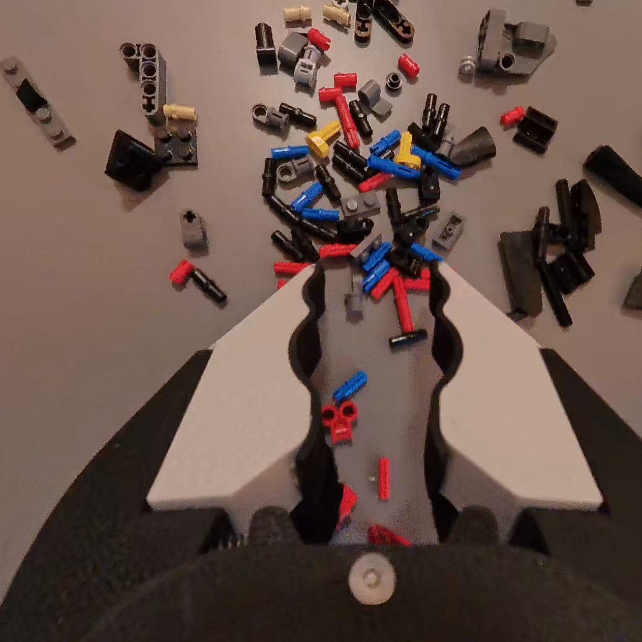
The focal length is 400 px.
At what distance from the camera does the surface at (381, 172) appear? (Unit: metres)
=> That's 0.168 metres.
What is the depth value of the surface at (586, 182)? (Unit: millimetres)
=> That's 160 millimetres.
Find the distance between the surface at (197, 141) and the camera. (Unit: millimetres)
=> It's about 176 millimetres away.
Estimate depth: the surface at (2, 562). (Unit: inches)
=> It's about 6.7 inches away.
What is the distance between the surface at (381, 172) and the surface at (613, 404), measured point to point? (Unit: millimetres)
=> My estimate is 147 millimetres.
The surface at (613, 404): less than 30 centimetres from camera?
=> Yes
